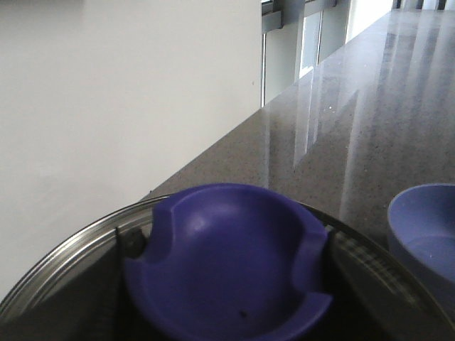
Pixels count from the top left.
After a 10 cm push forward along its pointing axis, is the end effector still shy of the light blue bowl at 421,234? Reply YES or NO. YES
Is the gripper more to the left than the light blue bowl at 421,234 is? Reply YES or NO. YES
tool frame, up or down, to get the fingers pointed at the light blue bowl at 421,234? down
